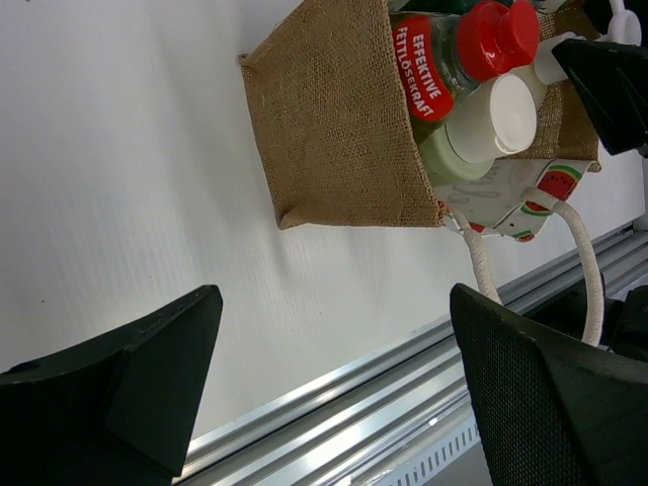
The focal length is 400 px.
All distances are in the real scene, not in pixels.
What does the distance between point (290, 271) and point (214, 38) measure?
0.621 feet

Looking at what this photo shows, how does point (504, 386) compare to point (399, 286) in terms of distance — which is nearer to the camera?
point (504, 386)

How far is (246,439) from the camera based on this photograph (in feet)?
1.05

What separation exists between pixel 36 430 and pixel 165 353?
42mm

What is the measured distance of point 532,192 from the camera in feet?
0.99

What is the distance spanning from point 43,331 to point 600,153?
71.4 cm

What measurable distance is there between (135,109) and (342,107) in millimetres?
146

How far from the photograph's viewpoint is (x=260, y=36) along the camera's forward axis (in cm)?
31.1

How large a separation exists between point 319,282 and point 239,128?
14.5cm

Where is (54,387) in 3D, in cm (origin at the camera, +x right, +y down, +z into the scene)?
(-4.5, 2.3, 6.4)

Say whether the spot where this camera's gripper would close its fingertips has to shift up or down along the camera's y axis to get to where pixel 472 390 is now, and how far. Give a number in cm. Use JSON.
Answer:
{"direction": "down", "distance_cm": 2.7}

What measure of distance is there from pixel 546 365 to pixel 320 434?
32.0cm

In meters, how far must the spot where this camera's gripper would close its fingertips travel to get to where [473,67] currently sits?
0.12

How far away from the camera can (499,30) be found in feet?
0.53

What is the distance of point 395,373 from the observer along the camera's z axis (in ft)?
1.33

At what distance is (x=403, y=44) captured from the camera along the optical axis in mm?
189

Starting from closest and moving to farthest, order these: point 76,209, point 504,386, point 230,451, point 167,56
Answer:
point 504,386 < point 76,209 < point 167,56 < point 230,451

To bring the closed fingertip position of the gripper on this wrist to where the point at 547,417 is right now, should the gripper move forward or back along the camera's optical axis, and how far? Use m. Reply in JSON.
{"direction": "back", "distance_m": 0.069}

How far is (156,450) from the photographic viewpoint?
9.9 cm

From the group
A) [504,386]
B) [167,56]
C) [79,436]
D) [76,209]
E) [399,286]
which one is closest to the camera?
[79,436]

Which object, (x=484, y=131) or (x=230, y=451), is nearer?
(x=484, y=131)

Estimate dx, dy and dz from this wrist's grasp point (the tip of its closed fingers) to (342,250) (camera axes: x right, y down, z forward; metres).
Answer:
(0.011, -0.013, 0.212)

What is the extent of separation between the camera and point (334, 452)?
36.6 centimetres

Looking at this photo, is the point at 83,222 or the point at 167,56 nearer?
the point at 83,222

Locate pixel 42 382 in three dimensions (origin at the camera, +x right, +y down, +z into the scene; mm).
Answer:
(-45, 22, 61)

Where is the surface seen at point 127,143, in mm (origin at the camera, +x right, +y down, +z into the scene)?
(-137, -68, 266)

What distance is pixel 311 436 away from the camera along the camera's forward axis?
1.157 ft
